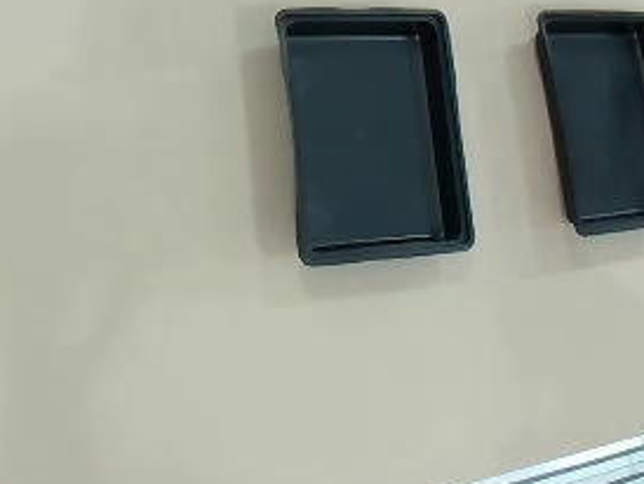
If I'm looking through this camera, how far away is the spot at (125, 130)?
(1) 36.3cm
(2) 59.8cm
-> 2
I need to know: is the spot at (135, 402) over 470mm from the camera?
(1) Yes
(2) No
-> 1
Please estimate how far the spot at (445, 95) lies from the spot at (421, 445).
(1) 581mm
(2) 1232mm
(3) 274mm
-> 3
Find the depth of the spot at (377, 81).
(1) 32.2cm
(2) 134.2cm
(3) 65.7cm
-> 3
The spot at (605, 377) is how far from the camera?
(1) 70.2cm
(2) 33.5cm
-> 1
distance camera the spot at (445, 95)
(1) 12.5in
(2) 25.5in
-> 2
